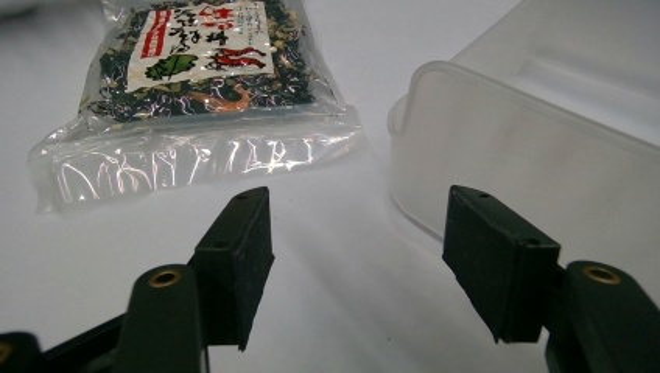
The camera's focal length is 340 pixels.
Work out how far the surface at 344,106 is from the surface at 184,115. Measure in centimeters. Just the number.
10.3
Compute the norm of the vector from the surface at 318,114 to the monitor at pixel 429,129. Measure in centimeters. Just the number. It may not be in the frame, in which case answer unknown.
unknown
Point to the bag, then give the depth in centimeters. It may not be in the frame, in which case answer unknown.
201,70, 23.0 cm
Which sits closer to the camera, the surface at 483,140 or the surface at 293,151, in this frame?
surface at 483,140
